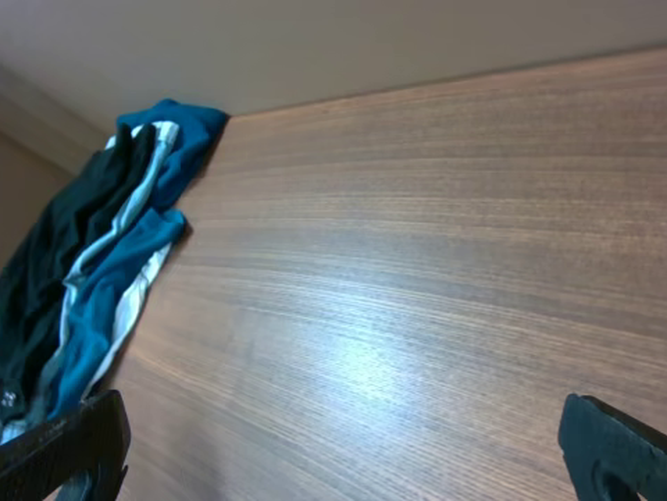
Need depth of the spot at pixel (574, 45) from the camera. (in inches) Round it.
About 15 in from the camera.
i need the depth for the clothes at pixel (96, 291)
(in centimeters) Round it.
The depth is 61 cm.
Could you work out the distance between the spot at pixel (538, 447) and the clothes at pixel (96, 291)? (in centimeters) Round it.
Best guess: 56 cm.
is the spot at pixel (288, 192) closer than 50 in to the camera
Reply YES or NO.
YES.
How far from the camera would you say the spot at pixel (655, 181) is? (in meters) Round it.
It's 0.31 m away.
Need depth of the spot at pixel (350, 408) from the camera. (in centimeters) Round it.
37 cm from the camera.
